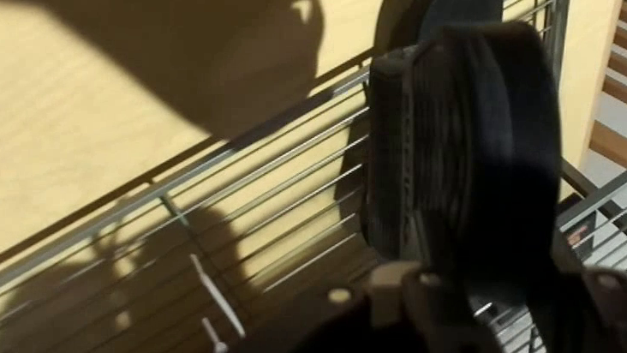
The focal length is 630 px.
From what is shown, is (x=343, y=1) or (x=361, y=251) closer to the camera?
(x=343, y=1)

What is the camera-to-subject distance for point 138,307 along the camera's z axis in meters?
0.590

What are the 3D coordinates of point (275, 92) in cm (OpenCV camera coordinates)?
(-3.0, -6.7, 50.6)

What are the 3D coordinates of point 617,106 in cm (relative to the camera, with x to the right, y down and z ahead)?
(50.5, -11.7, 100.9)

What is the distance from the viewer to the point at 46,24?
0.384 meters

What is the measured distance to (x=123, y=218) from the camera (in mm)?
484

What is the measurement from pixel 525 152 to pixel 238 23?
13.67 inches

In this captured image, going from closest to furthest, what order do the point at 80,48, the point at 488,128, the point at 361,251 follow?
1. the point at 488,128
2. the point at 80,48
3. the point at 361,251

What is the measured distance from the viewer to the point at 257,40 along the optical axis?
464 mm

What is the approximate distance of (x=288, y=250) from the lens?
0.656 m

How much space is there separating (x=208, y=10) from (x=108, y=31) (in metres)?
0.066

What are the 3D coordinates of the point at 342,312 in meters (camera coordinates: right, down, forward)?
(0.005, 0.025, 0.114)

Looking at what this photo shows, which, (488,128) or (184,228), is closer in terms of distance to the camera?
(488,128)

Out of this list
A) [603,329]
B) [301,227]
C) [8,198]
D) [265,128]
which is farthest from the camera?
[301,227]

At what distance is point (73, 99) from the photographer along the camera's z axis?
42.4 centimetres

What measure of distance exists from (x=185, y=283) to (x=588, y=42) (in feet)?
1.681

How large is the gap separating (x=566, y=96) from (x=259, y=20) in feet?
1.513

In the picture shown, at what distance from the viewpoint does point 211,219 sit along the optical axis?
0.562 metres

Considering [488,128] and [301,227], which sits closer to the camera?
[488,128]

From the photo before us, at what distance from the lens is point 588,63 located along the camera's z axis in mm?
733

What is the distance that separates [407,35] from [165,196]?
0.233 m

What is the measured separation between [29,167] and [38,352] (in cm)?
20.2

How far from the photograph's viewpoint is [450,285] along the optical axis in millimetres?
123
